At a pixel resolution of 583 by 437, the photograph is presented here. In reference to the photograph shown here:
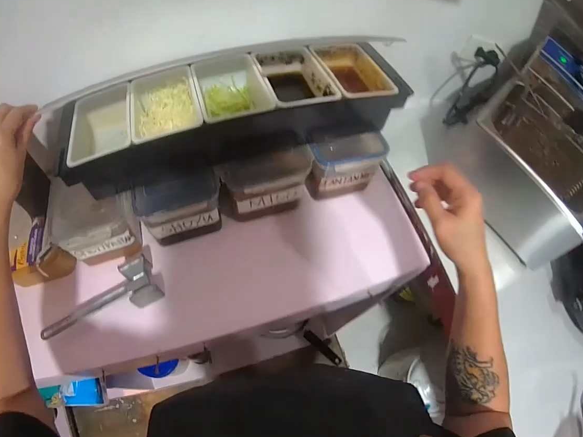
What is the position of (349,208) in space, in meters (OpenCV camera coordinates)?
(0.101, -0.019, 0.553)

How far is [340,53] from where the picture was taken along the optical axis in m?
0.477

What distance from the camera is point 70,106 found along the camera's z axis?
14.10 inches

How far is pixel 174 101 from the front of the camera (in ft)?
1.347

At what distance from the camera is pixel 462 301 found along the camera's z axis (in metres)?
0.298

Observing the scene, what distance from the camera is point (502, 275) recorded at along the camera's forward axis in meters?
0.523

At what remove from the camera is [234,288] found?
0.466m

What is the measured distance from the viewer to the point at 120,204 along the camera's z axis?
15.73 inches

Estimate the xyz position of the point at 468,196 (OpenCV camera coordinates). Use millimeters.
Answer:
(168, -24, 274)

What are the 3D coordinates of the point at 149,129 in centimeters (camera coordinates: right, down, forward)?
(-18.1, -11.9, 37.8)

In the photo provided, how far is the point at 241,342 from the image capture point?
107.1 centimetres

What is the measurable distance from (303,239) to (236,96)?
0.809ft

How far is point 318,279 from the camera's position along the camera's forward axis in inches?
19.16
